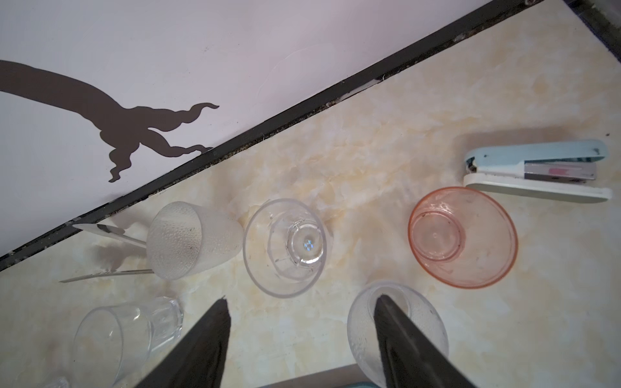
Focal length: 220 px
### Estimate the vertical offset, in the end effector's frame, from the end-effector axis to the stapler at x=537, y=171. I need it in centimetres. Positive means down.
-0.8

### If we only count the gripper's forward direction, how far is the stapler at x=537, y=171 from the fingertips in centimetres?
13.0

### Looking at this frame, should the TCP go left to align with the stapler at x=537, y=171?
No.

